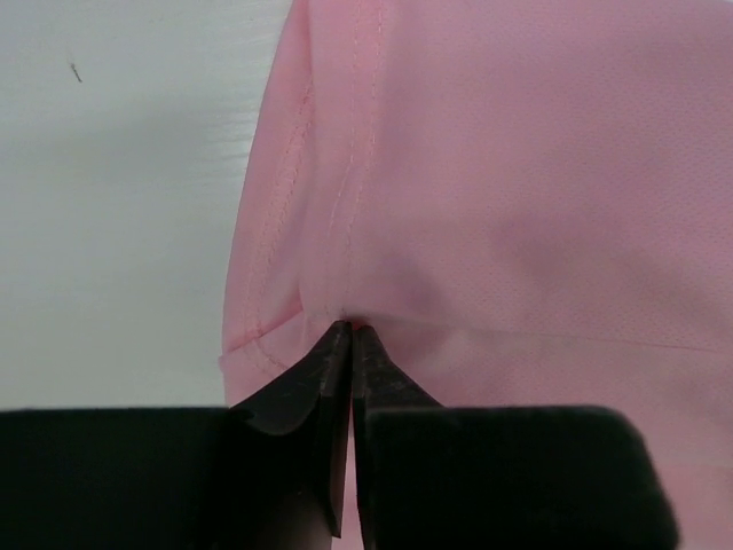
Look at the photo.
Whether the cloth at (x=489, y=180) is to the gripper's right. Return JSON.
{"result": true}

Moving forward 0.98cm along where it's aimed, does the hand stay short of the cloth? Return JSON.
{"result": true}

